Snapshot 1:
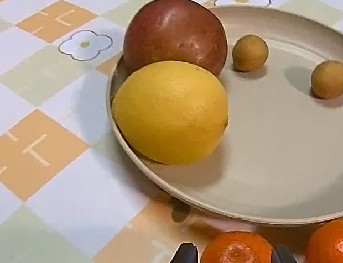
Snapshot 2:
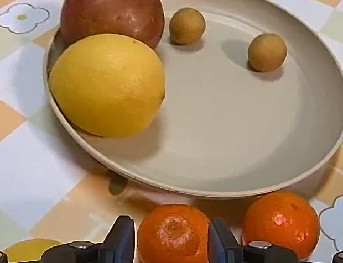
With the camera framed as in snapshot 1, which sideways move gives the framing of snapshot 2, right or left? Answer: right
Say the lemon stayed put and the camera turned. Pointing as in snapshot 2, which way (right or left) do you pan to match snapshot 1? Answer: left
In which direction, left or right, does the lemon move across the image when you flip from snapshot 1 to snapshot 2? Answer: left
